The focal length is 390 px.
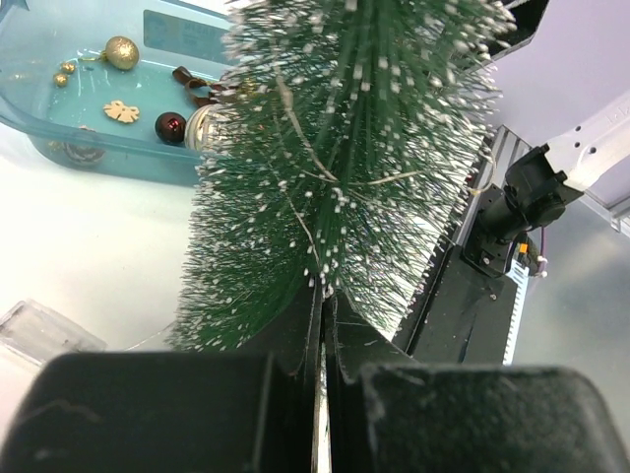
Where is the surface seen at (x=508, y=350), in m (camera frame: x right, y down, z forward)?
(0.248, 0.149, 0.502)

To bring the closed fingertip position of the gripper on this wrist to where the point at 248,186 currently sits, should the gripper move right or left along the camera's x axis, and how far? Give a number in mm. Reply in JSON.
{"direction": "left", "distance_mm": 25}

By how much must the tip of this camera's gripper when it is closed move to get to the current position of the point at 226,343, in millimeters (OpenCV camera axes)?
(-38, 23, 3)

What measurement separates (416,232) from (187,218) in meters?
0.345

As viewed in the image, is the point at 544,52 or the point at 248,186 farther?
the point at 544,52

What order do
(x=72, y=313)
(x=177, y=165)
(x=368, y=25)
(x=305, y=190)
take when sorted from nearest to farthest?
(x=368, y=25)
(x=305, y=190)
(x=72, y=313)
(x=177, y=165)

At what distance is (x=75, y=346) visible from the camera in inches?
12.70

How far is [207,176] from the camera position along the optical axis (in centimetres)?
13.2

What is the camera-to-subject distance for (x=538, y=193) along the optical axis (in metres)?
0.495

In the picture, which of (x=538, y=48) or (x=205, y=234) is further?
(x=538, y=48)

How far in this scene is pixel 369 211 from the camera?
0.124 meters

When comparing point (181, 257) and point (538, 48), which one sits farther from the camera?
point (538, 48)

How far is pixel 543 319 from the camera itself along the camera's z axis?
1.834 ft

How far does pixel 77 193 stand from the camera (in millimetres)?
392

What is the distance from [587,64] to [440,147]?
76.1 centimetres

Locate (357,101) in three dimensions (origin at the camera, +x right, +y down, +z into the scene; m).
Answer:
(0.010, -0.037, 0.105)

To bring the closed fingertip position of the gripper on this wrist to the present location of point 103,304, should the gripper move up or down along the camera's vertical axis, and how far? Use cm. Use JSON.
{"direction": "down", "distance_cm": 4.3}

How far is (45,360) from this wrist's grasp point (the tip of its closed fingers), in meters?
0.286

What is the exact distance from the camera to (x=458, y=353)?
469 mm

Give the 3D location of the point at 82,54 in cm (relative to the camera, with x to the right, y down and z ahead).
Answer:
(-29.9, -23.0, 47.9)

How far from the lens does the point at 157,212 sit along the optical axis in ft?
1.365

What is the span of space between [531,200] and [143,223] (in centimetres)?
47.8

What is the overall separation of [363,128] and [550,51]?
77.3cm

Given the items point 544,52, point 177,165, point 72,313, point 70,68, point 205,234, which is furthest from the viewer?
point 544,52

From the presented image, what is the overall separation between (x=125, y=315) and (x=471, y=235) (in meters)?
0.475

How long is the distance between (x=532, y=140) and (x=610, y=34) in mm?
221

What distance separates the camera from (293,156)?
4.59 inches
